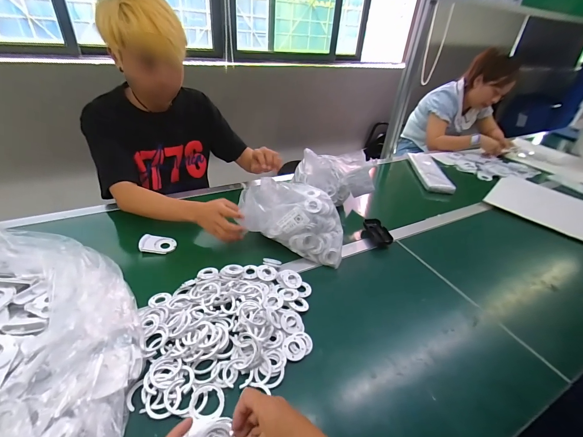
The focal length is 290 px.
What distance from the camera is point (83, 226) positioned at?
1.060m

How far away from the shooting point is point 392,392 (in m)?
0.499

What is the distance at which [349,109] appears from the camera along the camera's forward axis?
2381 mm

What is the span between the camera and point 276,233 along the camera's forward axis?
0.739m

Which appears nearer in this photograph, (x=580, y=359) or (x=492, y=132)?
(x=580, y=359)

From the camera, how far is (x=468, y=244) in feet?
3.650

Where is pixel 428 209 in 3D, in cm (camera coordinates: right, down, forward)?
(54.7, -3.7, 117.0)

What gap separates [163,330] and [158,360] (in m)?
0.053

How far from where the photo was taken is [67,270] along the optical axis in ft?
1.801

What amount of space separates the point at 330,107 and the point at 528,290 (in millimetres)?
2050

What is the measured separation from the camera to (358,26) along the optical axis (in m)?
1.919

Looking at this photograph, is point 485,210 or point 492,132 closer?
point 485,210

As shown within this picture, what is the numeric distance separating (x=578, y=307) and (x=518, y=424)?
1.408 feet

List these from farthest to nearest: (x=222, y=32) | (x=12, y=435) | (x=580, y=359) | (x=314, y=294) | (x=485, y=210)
1. (x=222, y=32)
2. (x=485, y=210)
3. (x=580, y=359)
4. (x=314, y=294)
5. (x=12, y=435)

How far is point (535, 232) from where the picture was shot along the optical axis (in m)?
0.926

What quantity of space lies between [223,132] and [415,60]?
79.6 centimetres

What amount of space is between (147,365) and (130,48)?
703 millimetres

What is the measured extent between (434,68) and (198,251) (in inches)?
83.66

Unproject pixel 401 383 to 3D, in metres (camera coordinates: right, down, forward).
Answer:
(0.193, 0.288, 0.512)

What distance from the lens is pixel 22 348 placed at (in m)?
0.460

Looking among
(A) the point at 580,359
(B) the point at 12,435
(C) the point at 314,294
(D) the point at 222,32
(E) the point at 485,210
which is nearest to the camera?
(B) the point at 12,435

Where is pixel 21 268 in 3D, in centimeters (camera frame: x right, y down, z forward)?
(-53.2, 9.9, 57.7)

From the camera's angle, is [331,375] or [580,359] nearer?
[331,375]
